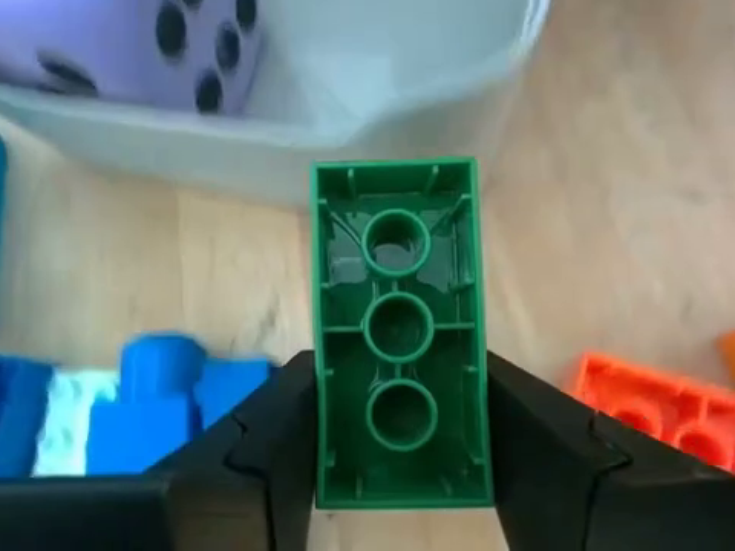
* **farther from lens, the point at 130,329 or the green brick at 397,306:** the point at 130,329
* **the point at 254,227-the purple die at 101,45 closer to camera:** the purple die at 101,45
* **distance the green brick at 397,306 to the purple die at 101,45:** 4 inches
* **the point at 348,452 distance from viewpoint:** 4 inches
